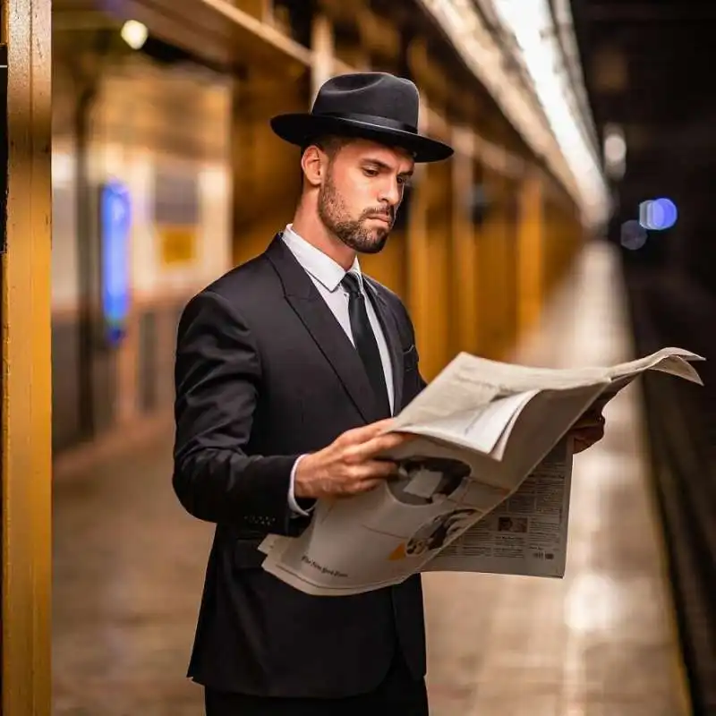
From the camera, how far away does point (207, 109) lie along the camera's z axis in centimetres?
1113

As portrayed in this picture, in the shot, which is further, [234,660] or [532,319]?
[532,319]

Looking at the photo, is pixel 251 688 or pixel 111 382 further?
pixel 111 382

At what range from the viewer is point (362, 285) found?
7.31ft

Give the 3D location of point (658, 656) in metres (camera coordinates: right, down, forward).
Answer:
(1.03, 1.03, 4.64)

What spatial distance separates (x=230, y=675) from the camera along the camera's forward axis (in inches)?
82.4

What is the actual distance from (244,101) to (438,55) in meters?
3.60

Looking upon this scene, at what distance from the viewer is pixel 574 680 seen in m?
4.36

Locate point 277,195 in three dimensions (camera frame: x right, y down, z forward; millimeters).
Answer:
(-313, -628, 5219)

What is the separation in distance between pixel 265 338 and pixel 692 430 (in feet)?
30.2

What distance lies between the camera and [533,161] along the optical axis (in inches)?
830

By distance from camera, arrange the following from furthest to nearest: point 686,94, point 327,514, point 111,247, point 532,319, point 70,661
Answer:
point 686,94, point 532,319, point 111,247, point 70,661, point 327,514

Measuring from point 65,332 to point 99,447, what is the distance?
935mm

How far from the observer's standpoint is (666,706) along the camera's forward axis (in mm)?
4117

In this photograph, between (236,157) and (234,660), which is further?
(236,157)

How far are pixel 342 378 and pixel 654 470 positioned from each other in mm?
6676

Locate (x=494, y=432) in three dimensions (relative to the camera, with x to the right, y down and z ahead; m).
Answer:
(0.17, 0.09, 1.66)

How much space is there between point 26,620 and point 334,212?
0.97 m

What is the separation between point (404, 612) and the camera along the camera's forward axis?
7.18 feet

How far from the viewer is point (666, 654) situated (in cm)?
466

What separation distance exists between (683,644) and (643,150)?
167 feet

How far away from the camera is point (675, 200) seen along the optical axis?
56.5 m

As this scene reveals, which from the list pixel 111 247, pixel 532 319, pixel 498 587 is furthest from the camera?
pixel 532 319
